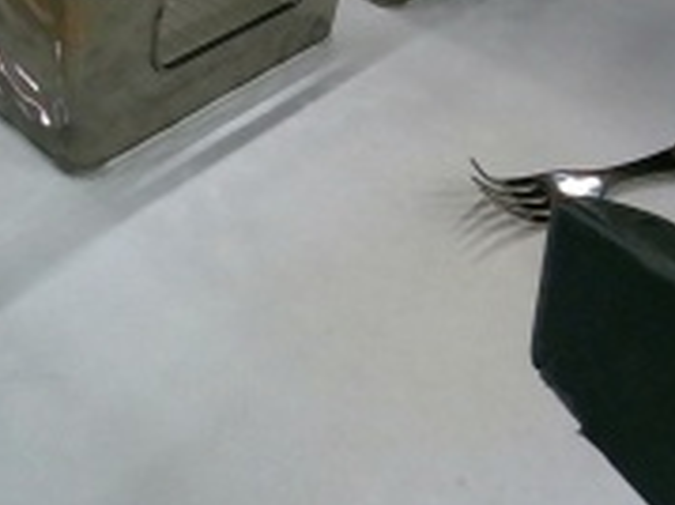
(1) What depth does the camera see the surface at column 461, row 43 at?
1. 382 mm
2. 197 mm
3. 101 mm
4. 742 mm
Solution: 1
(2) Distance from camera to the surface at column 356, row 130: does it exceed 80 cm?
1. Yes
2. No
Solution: 2
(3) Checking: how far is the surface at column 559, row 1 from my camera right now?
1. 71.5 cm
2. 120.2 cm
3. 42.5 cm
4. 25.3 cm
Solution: 3
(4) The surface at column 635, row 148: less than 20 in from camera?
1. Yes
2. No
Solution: 1
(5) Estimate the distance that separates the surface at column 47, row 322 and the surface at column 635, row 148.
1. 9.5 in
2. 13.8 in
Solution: 1
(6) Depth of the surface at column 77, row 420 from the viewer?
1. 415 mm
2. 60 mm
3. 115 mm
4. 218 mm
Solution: 4
